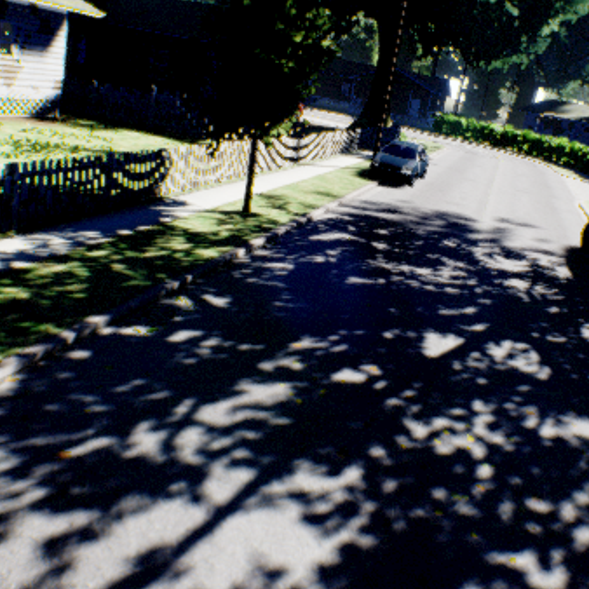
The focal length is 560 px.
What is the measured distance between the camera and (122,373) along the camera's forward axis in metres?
7.24

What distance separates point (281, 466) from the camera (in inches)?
235

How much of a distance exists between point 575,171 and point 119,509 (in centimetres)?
4624

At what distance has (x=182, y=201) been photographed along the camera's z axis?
1456cm

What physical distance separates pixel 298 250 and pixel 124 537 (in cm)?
812

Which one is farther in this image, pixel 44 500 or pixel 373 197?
pixel 373 197

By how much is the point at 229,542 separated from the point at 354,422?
2130 mm

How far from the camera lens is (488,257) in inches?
557

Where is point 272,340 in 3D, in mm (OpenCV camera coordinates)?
(-245, 602, 8408)

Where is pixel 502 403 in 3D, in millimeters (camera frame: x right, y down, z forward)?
(2823, 1439, 7457)

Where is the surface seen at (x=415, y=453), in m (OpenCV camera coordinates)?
(1.37, 1.70, 6.33)

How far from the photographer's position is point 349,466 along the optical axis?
6059 mm

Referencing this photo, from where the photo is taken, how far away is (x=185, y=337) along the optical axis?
823 cm

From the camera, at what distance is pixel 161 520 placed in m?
5.25

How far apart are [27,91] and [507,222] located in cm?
1906

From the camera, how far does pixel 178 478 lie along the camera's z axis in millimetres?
5713

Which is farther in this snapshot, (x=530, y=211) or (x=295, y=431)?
(x=530, y=211)

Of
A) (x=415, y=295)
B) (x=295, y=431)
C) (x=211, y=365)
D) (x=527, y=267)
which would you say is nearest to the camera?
(x=295, y=431)

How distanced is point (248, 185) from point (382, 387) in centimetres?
807

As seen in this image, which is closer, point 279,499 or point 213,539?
point 213,539

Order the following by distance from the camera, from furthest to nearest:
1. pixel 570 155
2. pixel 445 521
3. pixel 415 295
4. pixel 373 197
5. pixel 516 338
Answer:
1. pixel 570 155
2. pixel 373 197
3. pixel 415 295
4. pixel 516 338
5. pixel 445 521

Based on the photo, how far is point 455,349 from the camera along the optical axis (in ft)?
28.9

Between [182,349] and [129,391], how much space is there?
43.7 inches
